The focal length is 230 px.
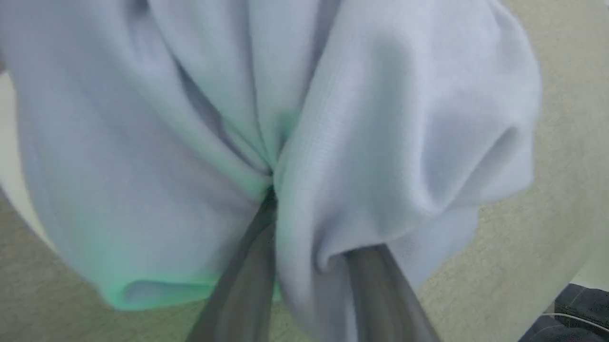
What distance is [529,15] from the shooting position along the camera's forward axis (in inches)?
7.23

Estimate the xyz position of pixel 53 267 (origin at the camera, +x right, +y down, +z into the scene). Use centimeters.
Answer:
(-9.4, 3.9, 8.0)

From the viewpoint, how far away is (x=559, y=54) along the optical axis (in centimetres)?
19.4

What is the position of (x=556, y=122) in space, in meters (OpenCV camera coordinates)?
(0.207, -0.033, 0.179)

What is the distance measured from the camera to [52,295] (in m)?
0.08

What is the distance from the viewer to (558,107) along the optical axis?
0.597ft

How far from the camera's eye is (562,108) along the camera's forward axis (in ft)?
0.60

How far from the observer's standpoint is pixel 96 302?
8.5 centimetres

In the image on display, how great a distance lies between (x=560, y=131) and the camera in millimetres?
179

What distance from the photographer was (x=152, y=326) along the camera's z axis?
0.290 feet

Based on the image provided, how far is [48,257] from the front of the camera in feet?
0.26
